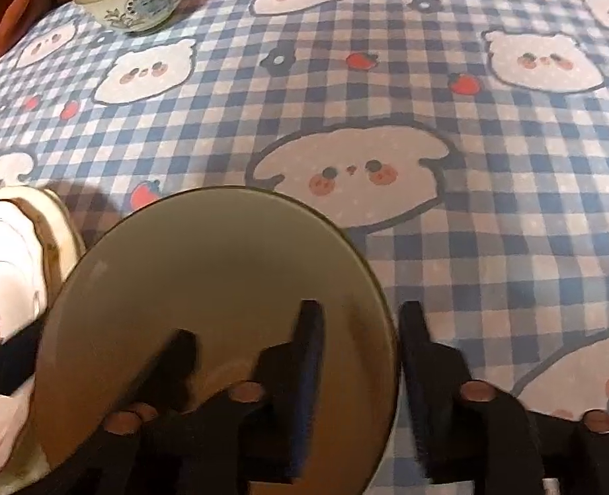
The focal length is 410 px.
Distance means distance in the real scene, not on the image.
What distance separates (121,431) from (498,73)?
0.302 m

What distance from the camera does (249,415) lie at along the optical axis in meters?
0.076

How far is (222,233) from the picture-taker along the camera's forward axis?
14.8cm

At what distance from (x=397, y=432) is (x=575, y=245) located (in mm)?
140

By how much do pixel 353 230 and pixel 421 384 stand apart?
141 millimetres

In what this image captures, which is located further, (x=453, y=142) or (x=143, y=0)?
(x=143, y=0)

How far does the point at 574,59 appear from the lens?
0.249 metres

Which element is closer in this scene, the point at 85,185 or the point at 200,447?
the point at 200,447

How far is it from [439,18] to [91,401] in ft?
1.155

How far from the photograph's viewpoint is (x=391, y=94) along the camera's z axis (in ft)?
0.840

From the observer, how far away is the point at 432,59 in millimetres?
267

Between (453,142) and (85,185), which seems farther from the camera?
(85,185)

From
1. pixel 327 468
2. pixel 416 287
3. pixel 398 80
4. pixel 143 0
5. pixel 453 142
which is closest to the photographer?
pixel 327 468

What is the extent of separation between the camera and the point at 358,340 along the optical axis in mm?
115

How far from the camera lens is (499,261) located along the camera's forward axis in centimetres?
19.6

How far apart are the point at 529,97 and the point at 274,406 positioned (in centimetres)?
26.5

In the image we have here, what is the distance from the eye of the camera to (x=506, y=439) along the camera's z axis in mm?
62

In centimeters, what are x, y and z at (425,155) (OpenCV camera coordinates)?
(7.2, -5.5, 23.1)

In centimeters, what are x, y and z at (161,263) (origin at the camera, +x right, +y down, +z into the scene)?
(-5.6, 0.7, 15.2)

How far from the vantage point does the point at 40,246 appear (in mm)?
187

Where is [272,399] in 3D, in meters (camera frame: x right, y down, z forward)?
(-0.007, 0.032, 0.082)

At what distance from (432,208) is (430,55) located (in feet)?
0.441

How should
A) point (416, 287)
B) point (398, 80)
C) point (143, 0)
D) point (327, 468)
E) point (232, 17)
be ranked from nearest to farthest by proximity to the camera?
point (327, 468)
point (416, 287)
point (398, 80)
point (143, 0)
point (232, 17)
